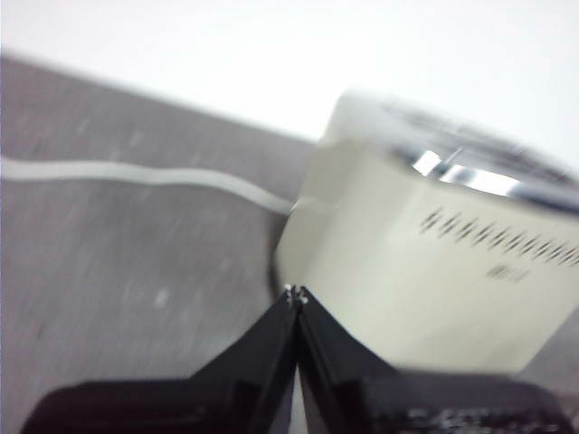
Operator: Which way, and how far, should the hand shift sideways to be centered on the toaster at (425, 272)?
Robot: Laterally, the toaster at (425, 272) lies away from the gripper tips by 86 mm right.
Operator: Camera distance of the toaster at (425, 272)?
Robot: Measured from the camera, the toaster at (425, 272) is 274 mm away.
